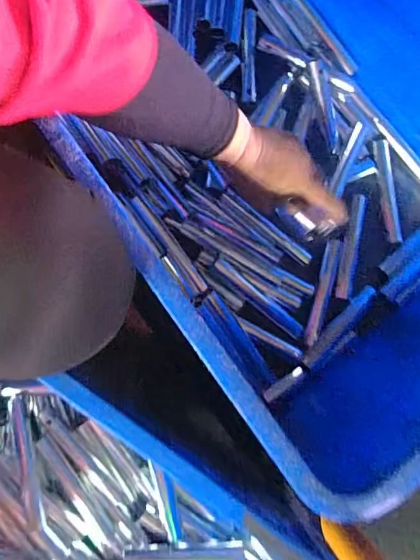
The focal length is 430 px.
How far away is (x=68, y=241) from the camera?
1.009 ft

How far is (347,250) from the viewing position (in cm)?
57.9

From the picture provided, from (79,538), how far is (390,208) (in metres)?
0.57

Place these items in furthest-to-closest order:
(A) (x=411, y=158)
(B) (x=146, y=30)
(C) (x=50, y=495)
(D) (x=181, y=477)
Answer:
1. (A) (x=411, y=158)
2. (C) (x=50, y=495)
3. (D) (x=181, y=477)
4. (B) (x=146, y=30)

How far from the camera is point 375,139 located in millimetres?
591

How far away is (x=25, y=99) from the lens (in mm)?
233

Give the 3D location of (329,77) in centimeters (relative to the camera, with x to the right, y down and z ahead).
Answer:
(16.2, -27.7, 57.4)

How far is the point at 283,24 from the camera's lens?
0.59 m

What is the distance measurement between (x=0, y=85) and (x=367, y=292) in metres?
0.50

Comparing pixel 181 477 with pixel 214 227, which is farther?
pixel 214 227

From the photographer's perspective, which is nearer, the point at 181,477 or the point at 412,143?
the point at 181,477

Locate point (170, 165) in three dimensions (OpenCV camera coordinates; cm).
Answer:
(-5.2, -15.3, 55.3)

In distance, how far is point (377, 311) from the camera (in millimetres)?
569

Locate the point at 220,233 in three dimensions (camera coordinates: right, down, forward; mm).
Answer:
(12, -61, 546)

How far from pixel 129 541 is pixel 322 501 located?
0.32 meters

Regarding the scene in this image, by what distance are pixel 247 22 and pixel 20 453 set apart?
66.4 centimetres

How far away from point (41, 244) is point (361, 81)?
0.49m

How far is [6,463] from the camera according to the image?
1.697 feet

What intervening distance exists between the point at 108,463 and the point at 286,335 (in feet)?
0.89

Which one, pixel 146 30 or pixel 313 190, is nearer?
pixel 146 30

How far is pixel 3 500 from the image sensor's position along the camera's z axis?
0.51 m

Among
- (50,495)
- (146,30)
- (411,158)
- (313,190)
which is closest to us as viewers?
(146,30)

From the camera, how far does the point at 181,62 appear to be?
1.100ft
